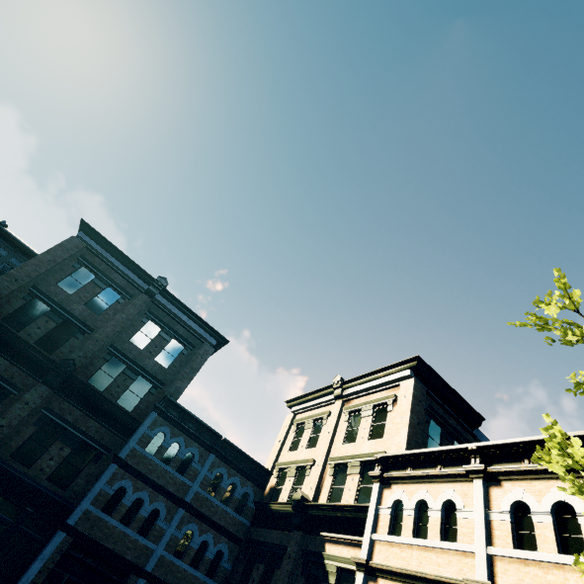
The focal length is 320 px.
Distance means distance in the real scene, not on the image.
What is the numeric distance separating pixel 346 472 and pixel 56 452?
44.4ft

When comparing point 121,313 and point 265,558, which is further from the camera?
point 121,313

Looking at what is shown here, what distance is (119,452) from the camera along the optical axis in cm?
1602

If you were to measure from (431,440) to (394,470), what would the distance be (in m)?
3.75

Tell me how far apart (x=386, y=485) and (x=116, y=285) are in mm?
17882

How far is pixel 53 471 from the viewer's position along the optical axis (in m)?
14.4

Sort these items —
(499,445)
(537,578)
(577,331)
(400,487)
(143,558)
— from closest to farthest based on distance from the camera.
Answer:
(577,331) < (537,578) < (499,445) < (400,487) < (143,558)

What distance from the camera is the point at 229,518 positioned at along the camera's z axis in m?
17.0

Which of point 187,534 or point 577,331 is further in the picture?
point 187,534

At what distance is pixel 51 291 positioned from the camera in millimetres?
17423

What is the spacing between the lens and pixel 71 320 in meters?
17.2

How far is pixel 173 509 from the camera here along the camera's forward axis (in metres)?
15.7

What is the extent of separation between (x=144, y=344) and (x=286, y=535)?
41.8 feet

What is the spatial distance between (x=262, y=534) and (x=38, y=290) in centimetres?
1747

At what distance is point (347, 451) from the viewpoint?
16.0 m

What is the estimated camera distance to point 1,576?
1224 centimetres

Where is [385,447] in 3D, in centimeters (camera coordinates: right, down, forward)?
(426, 703, 1425)

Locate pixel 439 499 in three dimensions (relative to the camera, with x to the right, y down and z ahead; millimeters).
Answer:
(4721, 6653, 10063)

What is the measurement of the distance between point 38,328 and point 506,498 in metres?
20.7

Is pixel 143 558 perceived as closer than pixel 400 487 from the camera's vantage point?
No

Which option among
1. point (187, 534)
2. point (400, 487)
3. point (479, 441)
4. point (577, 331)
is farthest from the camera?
point (479, 441)

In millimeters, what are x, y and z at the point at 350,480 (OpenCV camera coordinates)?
(2692, 8689, 14494)

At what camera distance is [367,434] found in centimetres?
1578
